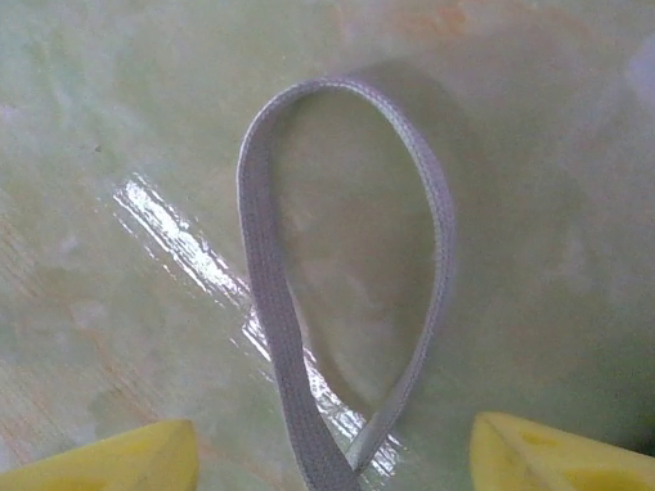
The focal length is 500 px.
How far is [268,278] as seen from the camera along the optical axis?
118 millimetres

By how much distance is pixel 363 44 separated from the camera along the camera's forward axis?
0.323 ft

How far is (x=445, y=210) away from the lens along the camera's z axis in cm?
10.2

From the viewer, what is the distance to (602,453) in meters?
0.073

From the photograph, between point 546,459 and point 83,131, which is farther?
point 83,131

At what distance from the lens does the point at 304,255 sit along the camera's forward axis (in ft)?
0.374

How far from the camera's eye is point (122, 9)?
0.363 ft

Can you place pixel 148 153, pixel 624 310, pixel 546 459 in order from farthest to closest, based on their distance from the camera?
pixel 148 153, pixel 624 310, pixel 546 459

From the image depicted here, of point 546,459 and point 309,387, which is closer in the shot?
point 546,459

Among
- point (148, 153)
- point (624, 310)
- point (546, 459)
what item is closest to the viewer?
point (546, 459)

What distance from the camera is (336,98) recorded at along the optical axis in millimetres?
103

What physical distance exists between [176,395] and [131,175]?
0.060 meters

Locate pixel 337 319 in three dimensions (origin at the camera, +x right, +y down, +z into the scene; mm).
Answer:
(2, 17, 116)

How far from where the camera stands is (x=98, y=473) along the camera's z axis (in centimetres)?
7.2

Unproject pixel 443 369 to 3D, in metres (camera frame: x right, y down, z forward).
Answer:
(0.026, 0.028, 0.112)

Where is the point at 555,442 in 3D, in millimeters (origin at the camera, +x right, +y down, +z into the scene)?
(35, 30, 77)

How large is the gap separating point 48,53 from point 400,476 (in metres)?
0.134

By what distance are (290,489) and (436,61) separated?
112 millimetres

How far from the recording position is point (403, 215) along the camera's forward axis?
10.5 cm

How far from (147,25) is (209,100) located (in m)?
0.022

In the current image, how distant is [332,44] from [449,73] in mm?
24

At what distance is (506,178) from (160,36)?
0.263 feet
